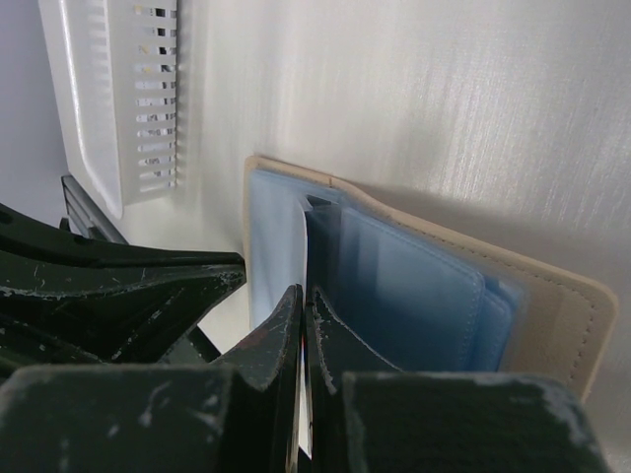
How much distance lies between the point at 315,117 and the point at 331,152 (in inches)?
0.63

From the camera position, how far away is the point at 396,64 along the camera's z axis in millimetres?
118

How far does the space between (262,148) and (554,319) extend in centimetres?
13.8

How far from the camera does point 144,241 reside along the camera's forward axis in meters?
0.376

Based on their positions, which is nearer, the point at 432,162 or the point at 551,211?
the point at 551,211

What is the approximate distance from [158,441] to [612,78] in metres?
0.101

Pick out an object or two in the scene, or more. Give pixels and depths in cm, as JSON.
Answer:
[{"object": "card", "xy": [299, 246], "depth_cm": 16.6}, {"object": "open holder", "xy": [425, 295], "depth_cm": 11.9}]

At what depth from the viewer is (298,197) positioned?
16.1cm

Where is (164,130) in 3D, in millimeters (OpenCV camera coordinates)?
(-97, -70, 246)

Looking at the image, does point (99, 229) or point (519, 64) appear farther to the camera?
point (99, 229)

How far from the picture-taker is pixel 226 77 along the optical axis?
0.196 metres

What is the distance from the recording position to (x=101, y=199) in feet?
1.616

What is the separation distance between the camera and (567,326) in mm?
93

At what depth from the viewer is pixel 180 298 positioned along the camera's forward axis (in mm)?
198

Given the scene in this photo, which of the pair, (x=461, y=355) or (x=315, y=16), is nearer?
(x=461, y=355)

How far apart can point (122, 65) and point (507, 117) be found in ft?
0.651

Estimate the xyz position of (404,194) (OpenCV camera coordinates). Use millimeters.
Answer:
(29, -15, 125)

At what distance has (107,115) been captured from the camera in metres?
0.298
